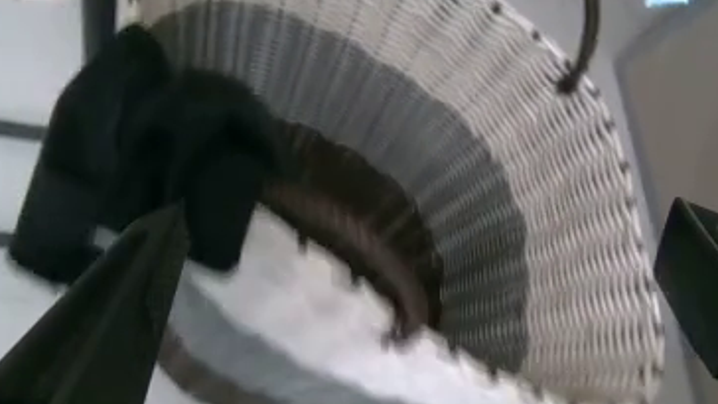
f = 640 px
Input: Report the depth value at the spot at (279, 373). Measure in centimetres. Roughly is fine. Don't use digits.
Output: Fifty-four centimetres
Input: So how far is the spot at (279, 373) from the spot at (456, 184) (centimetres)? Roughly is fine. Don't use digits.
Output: Thirty centimetres
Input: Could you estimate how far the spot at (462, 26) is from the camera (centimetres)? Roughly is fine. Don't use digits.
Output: Fifty-eight centimetres
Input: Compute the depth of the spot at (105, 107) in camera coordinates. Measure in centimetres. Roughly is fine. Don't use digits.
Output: Thirty-seven centimetres
